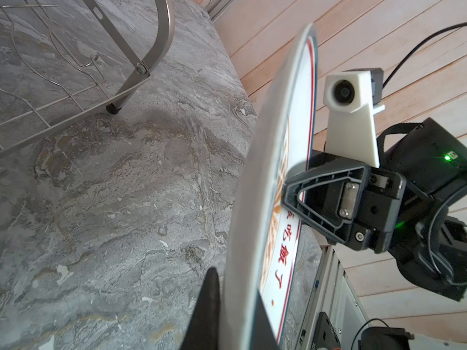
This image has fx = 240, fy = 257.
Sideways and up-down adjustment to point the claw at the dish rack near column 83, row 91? left 0.168 m, up 0.013 m
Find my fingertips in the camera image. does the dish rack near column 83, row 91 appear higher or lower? higher
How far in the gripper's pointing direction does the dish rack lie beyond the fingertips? 0.206 m
